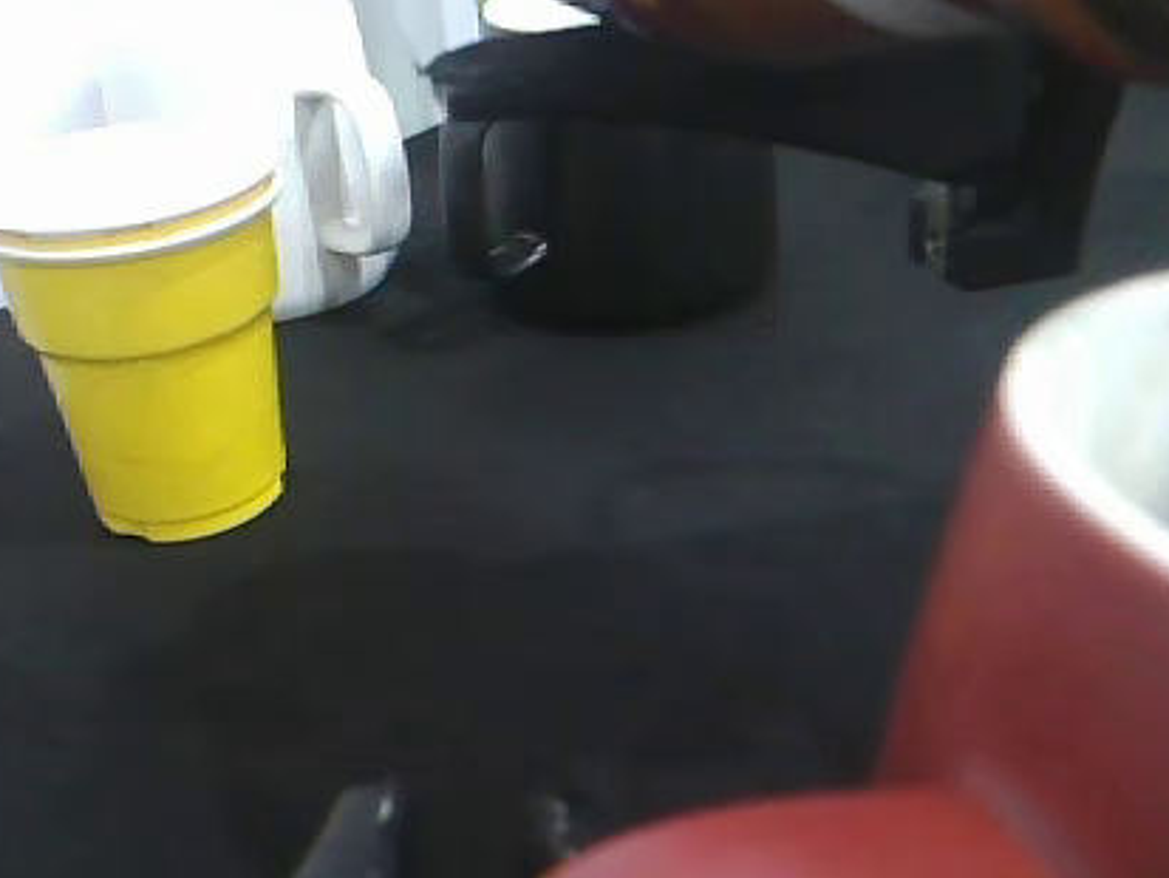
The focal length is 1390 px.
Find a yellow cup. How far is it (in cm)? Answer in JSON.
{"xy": [162, 335], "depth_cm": 30.3}
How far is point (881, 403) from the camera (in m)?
0.350
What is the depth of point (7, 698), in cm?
28.3
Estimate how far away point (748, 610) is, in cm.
28.1
